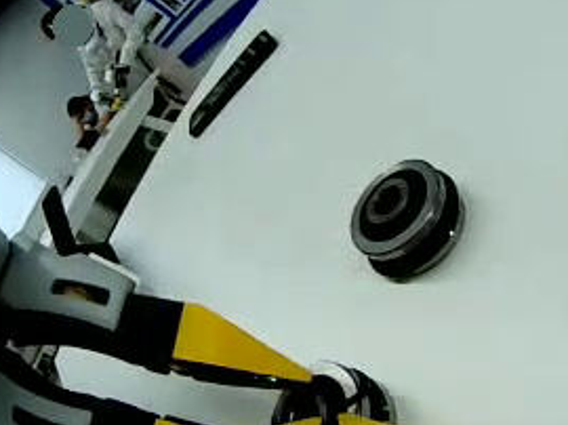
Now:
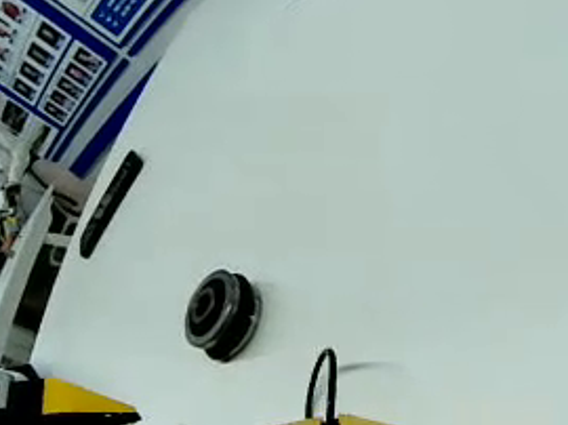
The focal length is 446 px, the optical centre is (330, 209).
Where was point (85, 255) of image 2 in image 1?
[194, 136]
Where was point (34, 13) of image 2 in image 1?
out of view
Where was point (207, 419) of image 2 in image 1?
[365, 354]
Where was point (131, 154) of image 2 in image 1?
[262, 35]
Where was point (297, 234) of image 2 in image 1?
[521, 134]
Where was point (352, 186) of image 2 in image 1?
out of view
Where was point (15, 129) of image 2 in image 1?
[128, 11]
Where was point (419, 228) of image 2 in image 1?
out of view
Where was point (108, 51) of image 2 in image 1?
out of view
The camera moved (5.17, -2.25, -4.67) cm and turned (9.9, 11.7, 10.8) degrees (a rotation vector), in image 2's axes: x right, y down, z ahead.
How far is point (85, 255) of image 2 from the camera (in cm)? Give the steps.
In image 1: (194, 136)
Lens distortion: too large to triangulate
Depth ≈ 52.1 cm
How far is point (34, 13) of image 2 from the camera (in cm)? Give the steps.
In image 1: out of view, so can't triangulate
Depth ≈ 217.8 cm
